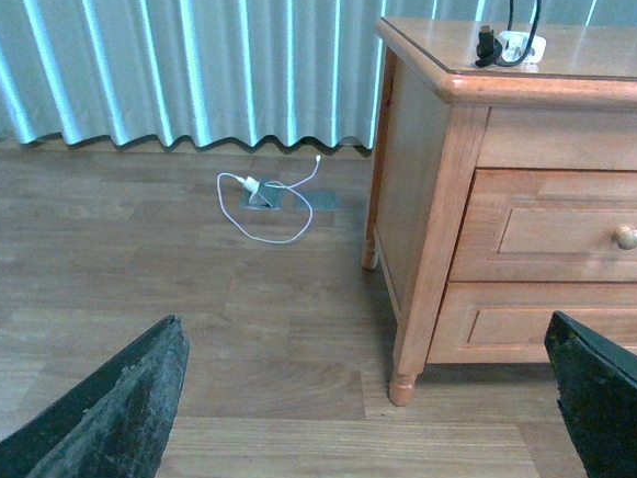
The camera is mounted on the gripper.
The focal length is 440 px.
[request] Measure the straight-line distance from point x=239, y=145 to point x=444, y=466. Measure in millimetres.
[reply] 1274 millimetres
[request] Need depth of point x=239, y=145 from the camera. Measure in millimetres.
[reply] 1594 millimetres
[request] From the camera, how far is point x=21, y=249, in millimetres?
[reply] 1008 millimetres
